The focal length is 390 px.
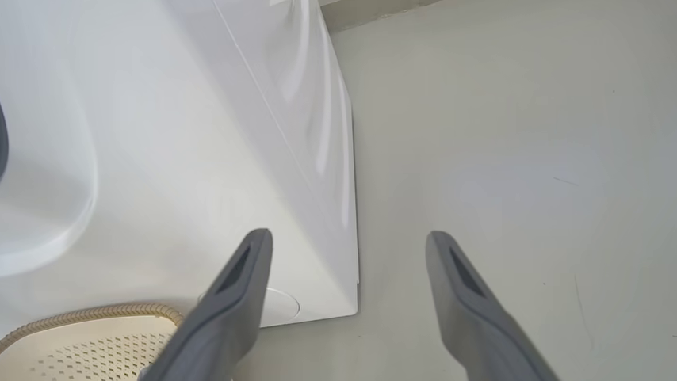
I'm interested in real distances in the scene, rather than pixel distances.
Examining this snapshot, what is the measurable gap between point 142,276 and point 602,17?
750 mm

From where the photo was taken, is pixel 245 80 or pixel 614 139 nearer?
pixel 245 80

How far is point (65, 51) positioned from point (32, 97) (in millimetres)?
64

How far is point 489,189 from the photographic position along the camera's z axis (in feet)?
1.599

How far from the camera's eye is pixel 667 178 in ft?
1.366

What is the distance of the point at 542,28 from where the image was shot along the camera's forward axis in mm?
639

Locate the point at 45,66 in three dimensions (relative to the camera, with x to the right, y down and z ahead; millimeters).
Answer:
(-161, -68, 205)

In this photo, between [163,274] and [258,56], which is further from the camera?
[163,274]

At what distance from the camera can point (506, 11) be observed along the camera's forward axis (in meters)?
0.696

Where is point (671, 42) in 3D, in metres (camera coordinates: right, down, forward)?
(0.477, -0.212, 0.532)

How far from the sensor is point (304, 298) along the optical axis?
39.3 centimetres

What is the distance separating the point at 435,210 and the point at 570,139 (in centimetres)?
19.6

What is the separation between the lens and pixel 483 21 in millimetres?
702

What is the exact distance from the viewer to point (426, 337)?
0.403 meters

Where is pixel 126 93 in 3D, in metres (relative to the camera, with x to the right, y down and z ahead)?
(-0.114, -0.052, 0.206)

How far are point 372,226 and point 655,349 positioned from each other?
30.7 cm

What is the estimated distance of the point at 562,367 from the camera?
1.133 feet

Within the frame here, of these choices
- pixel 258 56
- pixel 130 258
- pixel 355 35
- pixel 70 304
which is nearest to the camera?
pixel 258 56

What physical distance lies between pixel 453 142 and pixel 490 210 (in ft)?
0.419

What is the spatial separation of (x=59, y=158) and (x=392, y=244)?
0.355 m

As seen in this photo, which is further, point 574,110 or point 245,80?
point 574,110

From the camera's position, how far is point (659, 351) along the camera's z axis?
12.86 inches

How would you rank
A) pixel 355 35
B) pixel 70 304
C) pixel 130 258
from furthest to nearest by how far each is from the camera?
pixel 355 35
pixel 70 304
pixel 130 258
